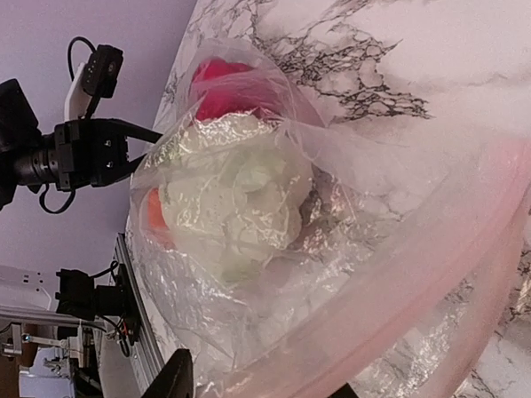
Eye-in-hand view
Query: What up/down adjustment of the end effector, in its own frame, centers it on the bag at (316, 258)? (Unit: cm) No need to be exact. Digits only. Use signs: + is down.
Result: 3
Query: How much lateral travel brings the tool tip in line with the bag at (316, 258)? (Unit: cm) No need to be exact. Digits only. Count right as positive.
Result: 5
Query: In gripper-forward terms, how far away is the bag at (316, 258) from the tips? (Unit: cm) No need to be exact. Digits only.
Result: 10
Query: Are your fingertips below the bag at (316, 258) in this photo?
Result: yes
